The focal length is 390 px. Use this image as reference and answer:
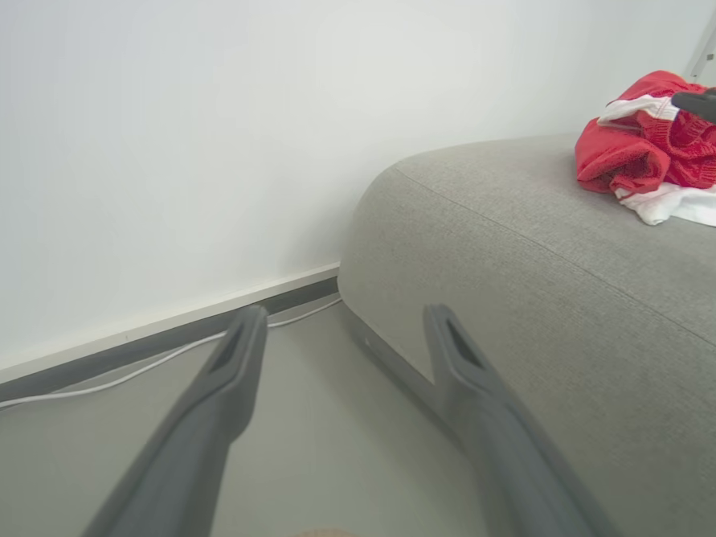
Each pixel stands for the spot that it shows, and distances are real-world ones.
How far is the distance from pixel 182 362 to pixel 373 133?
490mm

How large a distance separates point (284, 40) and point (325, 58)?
0.225 feet

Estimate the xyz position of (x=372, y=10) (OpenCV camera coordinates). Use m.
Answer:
(0.021, -0.353, 0.544)

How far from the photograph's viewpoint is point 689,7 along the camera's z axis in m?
1.119

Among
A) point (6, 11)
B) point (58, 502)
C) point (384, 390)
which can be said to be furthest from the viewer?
point (384, 390)

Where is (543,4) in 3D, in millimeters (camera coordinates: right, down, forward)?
(348, -494, 738)

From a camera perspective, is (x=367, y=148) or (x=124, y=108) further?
(x=367, y=148)

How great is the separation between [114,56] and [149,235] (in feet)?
0.720

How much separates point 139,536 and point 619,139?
0.515 m

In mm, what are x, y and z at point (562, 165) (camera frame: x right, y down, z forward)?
(265, -134, 511)

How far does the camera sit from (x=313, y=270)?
0.783 meters

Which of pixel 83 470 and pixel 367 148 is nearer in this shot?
pixel 83 470

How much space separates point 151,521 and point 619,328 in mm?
380

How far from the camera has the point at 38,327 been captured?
0.500 m

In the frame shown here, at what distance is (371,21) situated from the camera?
55.3cm

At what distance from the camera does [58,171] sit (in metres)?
0.422

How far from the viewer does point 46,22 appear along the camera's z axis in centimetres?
34.9

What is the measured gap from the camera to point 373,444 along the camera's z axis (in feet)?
1.840

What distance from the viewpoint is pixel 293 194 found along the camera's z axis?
0.646 meters

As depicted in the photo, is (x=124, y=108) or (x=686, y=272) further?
(x=124, y=108)

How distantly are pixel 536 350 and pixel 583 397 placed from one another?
5.8cm

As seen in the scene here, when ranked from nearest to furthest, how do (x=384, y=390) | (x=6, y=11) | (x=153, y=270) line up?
(x=6, y=11) < (x=153, y=270) < (x=384, y=390)

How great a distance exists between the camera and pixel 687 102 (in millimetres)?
358
